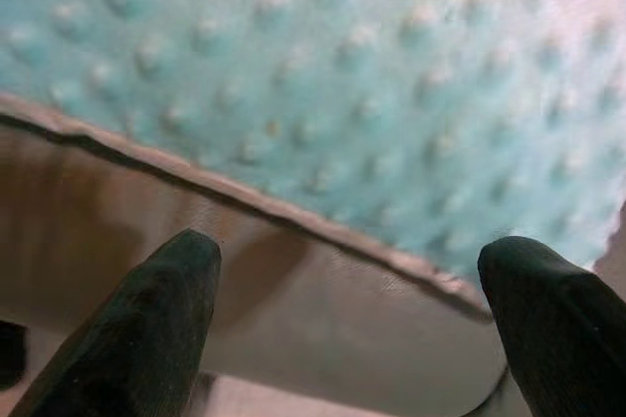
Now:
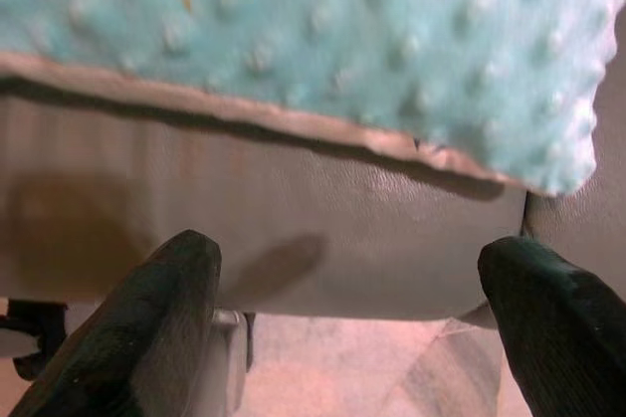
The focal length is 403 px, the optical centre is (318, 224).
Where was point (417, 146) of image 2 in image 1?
[435, 273]
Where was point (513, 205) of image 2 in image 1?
hidden
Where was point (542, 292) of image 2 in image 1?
on the gripper
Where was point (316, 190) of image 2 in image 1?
[332, 284]
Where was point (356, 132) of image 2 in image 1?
[385, 251]
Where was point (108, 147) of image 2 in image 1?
[150, 209]
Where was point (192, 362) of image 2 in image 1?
on the gripper
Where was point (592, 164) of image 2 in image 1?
hidden
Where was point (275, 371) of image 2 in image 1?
out of view
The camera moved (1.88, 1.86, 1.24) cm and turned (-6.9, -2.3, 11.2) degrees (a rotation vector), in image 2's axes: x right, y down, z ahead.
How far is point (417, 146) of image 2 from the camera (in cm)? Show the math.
Same point in image 1: (435, 273)
Lens distortion: small
With the camera's turn undone = (435, 273) rotated by (6.9, 2.3, -11.2) degrees = (455, 199)
Parallax in y = 199 - 146 = 53 px
Pixels from centre = 199 - 224 = -25 px
Depth = (focal length × move down - pixels from centre × move ahead) / parallax = (403 × 1.86 - (-25) × 1.24) / 53 = (749.58 - (-31)) / 53 = 780.58 / 53 = 14.7 cm
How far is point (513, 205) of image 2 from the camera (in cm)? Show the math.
Same point in image 1: hidden, so can't triangulate
Depth ≈ 20.4 cm
